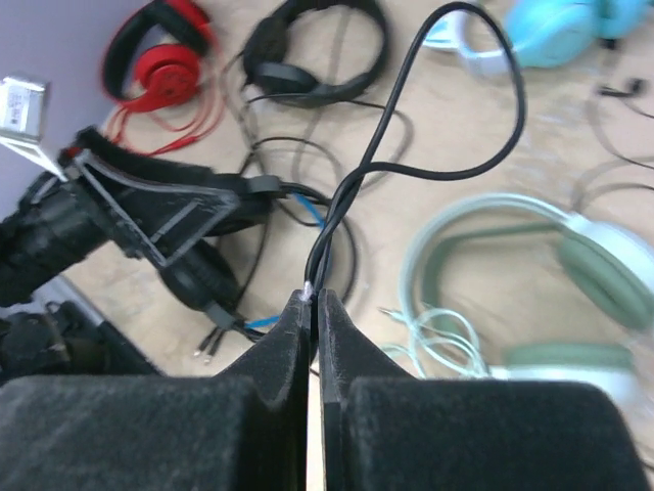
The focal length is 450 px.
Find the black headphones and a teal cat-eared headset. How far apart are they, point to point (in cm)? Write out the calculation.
Black headphones: pixel (280, 77), depth ≈ 51.1 cm
Teal cat-eared headset: pixel (619, 271), depth ≈ 34.4 cm
Gap across the image ≈ 35.4 cm
Depth gap = 51.1 − 34.4 = 16.7 cm
Total distance = √(gap across the image² + depth gap²) = √(35.4² + 16.7²) = 39.1 cm
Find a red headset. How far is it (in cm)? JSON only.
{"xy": [166, 71], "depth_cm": 56.3}
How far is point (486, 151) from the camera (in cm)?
49.1
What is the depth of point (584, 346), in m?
0.345
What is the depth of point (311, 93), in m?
0.521
